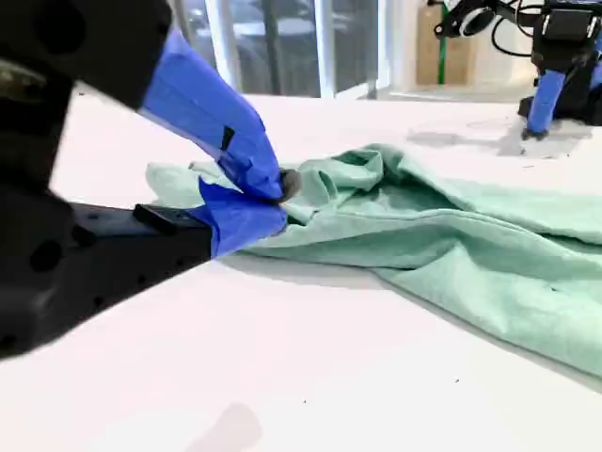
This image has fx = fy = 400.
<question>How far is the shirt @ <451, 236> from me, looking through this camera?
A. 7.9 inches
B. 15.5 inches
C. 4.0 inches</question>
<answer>A</answer>
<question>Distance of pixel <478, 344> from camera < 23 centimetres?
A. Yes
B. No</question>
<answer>A</answer>
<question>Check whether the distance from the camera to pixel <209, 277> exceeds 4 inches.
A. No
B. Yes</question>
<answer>B</answer>
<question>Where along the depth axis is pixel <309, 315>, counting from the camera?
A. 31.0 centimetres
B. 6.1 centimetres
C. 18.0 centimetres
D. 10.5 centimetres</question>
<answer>C</answer>
